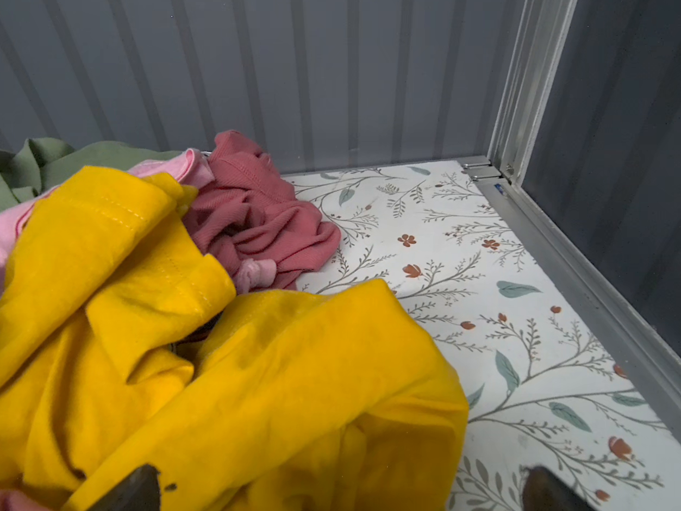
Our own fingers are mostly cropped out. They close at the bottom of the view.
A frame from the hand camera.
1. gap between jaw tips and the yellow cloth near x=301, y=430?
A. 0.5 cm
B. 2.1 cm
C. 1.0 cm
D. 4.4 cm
D
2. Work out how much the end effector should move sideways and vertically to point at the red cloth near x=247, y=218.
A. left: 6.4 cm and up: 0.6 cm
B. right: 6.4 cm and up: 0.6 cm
A
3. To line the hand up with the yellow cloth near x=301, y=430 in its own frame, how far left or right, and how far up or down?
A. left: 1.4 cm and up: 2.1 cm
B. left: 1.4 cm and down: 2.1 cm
B
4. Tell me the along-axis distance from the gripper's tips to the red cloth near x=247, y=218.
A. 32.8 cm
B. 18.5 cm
B
